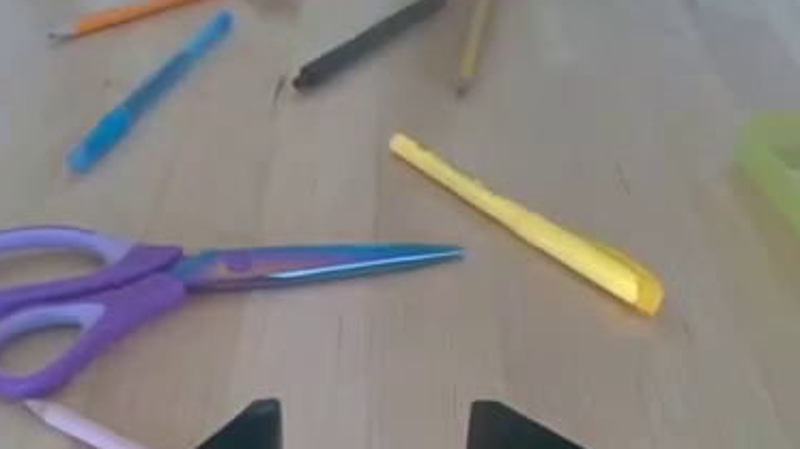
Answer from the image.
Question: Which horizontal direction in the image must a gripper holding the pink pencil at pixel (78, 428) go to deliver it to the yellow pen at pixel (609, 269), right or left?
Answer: right

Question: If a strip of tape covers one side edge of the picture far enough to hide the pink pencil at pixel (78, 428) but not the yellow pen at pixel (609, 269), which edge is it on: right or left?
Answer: left

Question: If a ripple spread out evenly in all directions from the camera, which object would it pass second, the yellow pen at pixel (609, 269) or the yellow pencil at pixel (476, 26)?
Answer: the yellow pencil

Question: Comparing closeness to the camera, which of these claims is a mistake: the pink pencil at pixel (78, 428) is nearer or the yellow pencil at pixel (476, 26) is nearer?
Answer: the yellow pencil is nearer

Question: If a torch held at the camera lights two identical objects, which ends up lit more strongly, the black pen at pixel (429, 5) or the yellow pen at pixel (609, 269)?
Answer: the yellow pen

